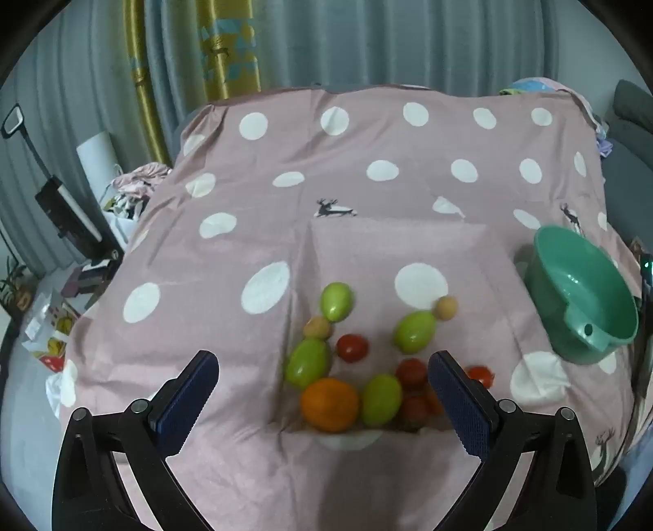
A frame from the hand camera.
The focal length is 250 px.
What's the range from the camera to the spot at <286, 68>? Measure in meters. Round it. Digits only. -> 0.67
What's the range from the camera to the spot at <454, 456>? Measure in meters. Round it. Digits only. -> 0.14
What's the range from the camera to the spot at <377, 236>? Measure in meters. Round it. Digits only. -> 0.33
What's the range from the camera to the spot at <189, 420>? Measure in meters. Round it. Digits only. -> 0.07
